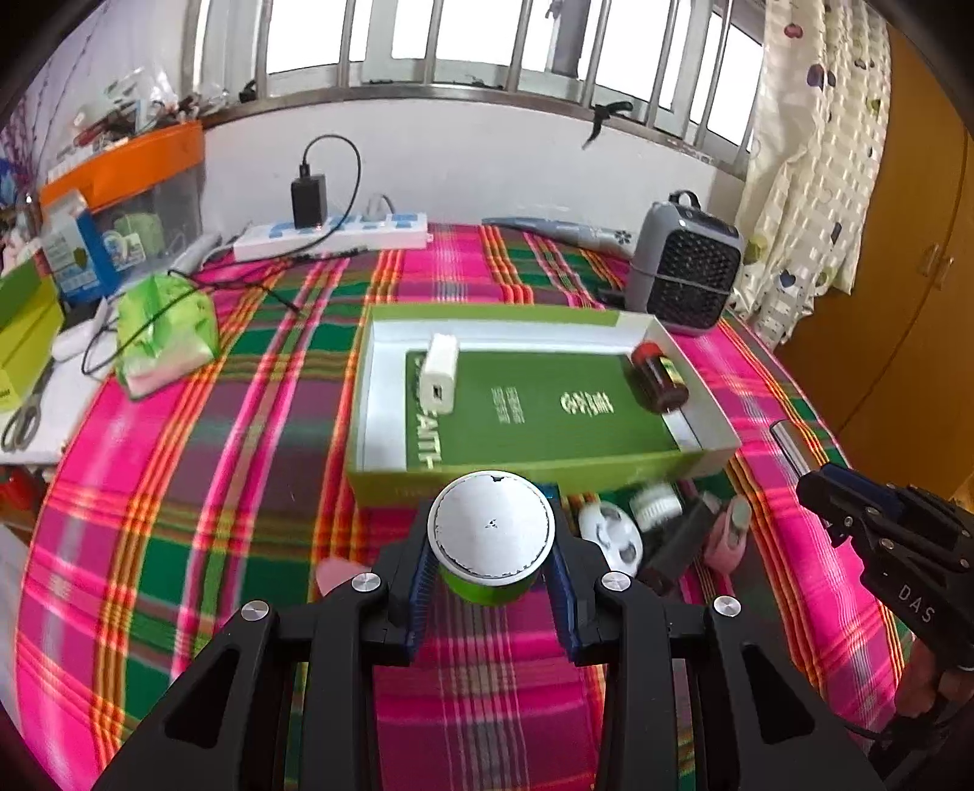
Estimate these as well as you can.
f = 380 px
**Looking from the camera, on which side of the green packet near (181, 339) would you fail to find the white round lid, left or right?
1: left 2: right**
1

**In a camera frame with z pointing forward, is the z-offset from the green packet near (181, 339) to the white round lid positive or negative?
1: negative 2: positive**
1

**Between the white round lid and the green packet near (181, 339), which has the larger pixel column number, counting from the image's left edge: the white round lid or the green packet near (181, 339)?
1: the white round lid 2: the green packet**
1

**Someone ordered these by distance from the lens, farthest first: the white round lid, then the green packet near (181, 339). Is that wrong or correct?
1: correct 2: wrong**
2

